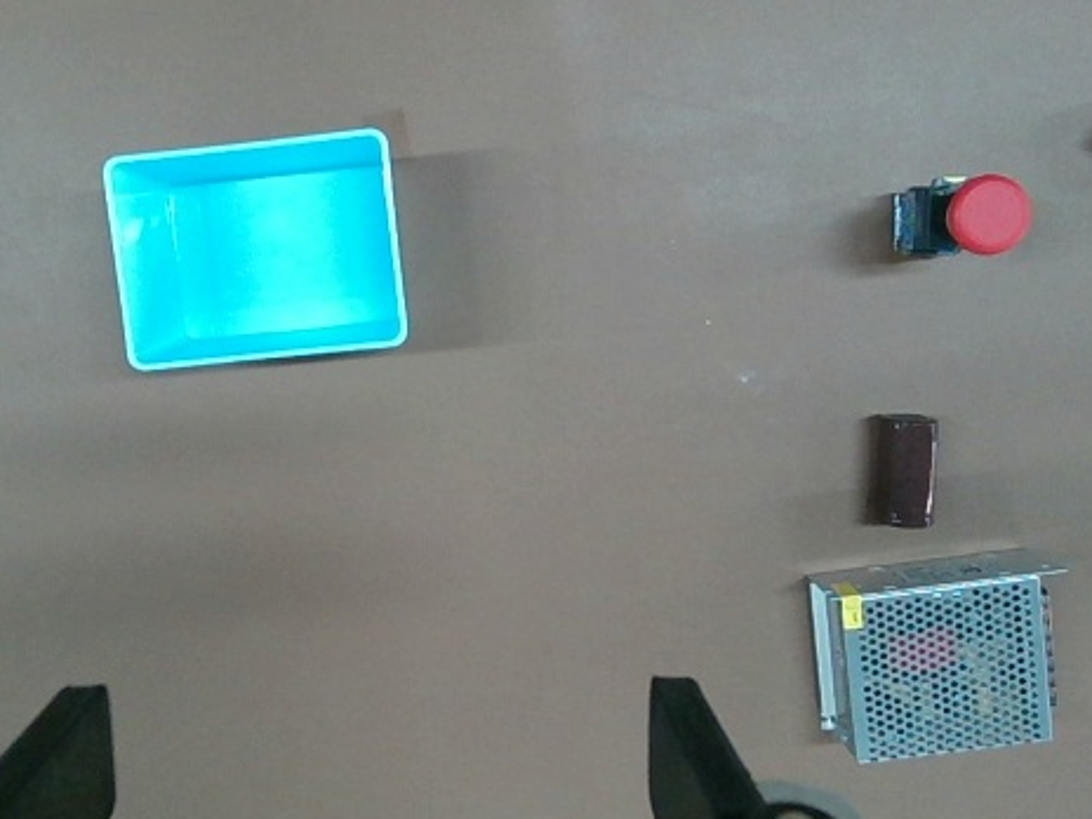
1. From this photo, how wide is the red button at pixel (987, 208) (cm)? Roughly is fine.
Approximately 4cm.
